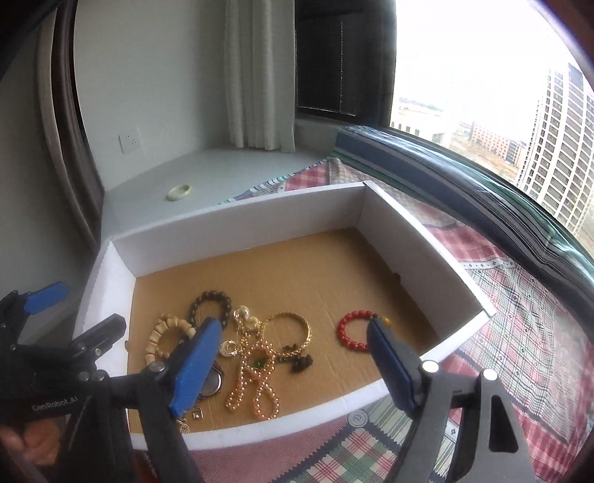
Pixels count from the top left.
> what depth is the surface at (169,129) at
[mm]
Looks like 735 millimeters.
> which one closer to camera, the surface at (472,228) or the surface at (284,211)?
That's the surface at (284,211).
> Give the depth of the surface at (465,177) relative to the camera. [mm]
Its depth is about 420 millimeters.
> Where along the depth axis is the surface at (238,215), counting from the camera in mm?
342 millimeters, roughly.
> Let me know the depth of the surface at (284,86). [mm]
It's about 629 millimeters away.
> Estimate, in the real 3D scene, the distance from the surface at (411,356) to the surface at (284,86). [mm]
About 839 millimeters.
> How distant is the surface at (238,215) from the surface at (465,177) in mm?
Estimated: 531 millimeters.
